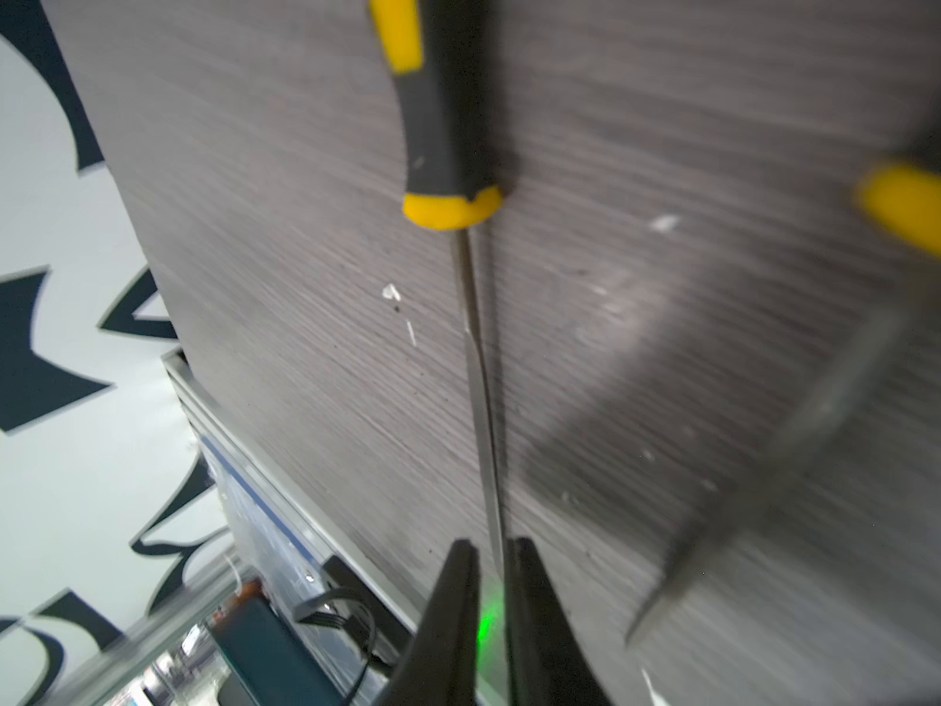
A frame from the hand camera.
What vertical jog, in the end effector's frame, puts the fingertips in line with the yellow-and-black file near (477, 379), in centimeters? 4.1 cm up
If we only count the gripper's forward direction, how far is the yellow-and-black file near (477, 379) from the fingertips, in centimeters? 1.3 cm
